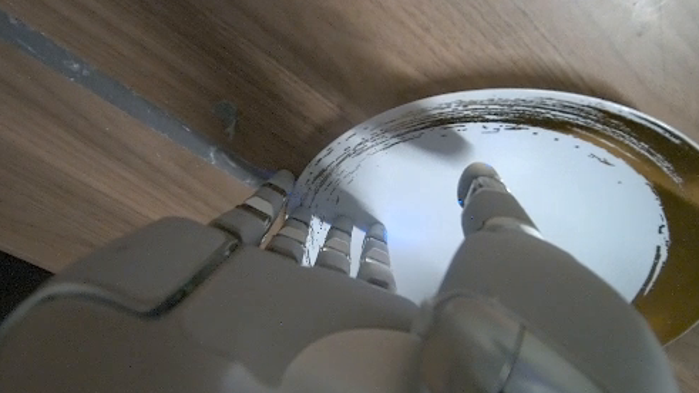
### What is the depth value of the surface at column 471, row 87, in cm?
13.4

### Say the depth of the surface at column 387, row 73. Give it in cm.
13.4

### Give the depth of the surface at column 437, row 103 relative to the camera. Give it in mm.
133

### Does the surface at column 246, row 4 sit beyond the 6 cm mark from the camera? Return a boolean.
true

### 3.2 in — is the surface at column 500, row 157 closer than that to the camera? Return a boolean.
false

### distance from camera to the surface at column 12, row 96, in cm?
15.6

